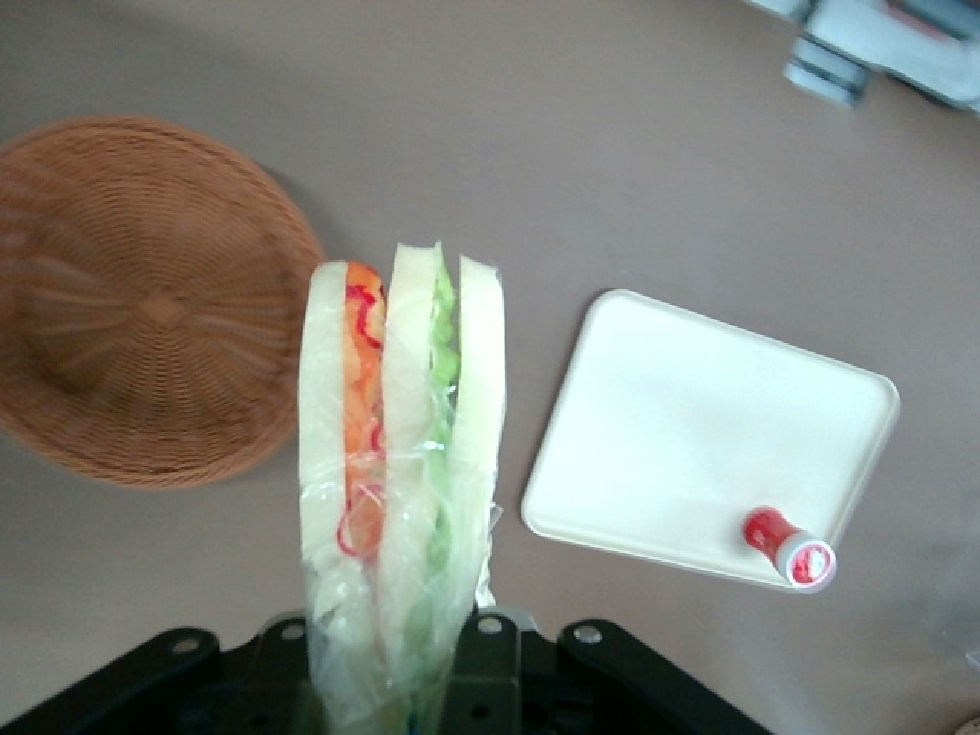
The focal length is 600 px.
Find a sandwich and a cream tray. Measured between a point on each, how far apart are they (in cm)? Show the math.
Sandwich: at (401, 444), depth ≈ 11.7 cm
Cream tray: at (689, 414), depth ≈ 62.4 cm
Gap in the image plane ≈ 22.5 cm
Depth gap = 62.4 − 11.7 = 50.7 cm
Straight-line distance = √(gap in the image plane² + depth gap²) = √(22.5² + 50.7²) = 55.5 cm
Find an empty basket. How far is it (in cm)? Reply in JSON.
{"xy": [146, 307], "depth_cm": 50.3}
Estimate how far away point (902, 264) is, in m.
0.628
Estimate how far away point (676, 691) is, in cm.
9.6
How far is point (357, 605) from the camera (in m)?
0.108
